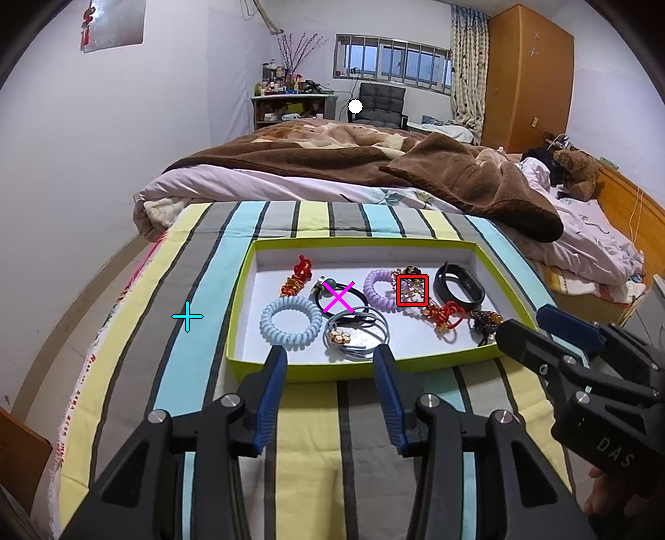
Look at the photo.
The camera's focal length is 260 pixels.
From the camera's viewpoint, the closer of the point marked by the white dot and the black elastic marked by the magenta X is the black elastic marked by the magenta X.
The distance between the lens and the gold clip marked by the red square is 260mm.
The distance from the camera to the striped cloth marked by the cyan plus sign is 227mm.
